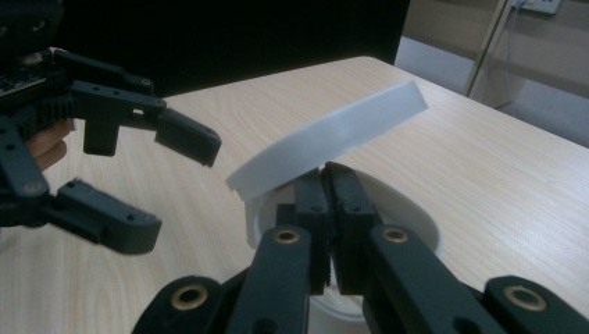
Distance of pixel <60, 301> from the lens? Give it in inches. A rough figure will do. 8 in
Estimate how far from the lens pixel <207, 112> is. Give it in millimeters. 419 mm
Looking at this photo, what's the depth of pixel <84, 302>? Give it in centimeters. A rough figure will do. 21 cm
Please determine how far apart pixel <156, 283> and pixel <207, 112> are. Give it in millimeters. 255 mm
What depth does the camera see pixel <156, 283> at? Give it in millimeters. 223 mm
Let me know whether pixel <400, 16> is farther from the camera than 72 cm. yes
